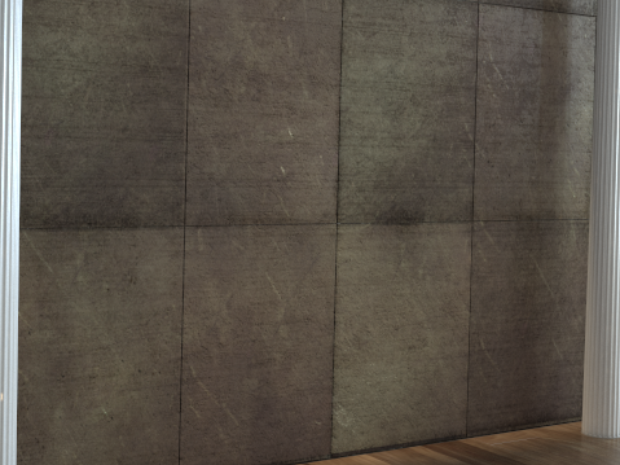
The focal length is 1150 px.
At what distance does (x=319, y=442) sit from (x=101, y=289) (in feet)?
3.97

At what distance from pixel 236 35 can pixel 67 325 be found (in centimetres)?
130

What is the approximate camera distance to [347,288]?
194 inches

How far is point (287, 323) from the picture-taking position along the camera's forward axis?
477cm

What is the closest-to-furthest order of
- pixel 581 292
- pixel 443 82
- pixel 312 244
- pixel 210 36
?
1. pixel 210 36
2. pixel 312 244
3. pixel 443 82
4. pixel 581 292

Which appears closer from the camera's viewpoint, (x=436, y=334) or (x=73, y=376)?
(x=73, y=376)

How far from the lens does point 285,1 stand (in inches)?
183

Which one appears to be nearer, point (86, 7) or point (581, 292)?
point (86, 7)

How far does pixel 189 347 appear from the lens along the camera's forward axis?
4531mm

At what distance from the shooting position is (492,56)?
208 inches

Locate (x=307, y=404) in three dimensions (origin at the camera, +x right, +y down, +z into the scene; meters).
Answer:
(-0.01, 0.72, 4.85)

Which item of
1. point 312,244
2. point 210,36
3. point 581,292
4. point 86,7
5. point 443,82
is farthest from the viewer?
point 581,292

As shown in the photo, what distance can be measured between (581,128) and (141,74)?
2359 mm

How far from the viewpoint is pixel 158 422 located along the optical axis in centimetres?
448

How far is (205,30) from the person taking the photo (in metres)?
4.46

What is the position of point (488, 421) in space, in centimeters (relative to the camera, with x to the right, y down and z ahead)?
(83, 88, 542)

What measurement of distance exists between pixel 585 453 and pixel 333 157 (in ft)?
5.69

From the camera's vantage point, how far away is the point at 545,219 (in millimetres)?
5536

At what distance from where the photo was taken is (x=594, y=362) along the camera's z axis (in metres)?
5.43

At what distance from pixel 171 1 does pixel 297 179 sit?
90 centimetres

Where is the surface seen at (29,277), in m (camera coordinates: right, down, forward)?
(-1.01, 0.16, 4.15)

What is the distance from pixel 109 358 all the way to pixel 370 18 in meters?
1.80

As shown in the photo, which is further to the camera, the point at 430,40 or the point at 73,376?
the point at 430,40
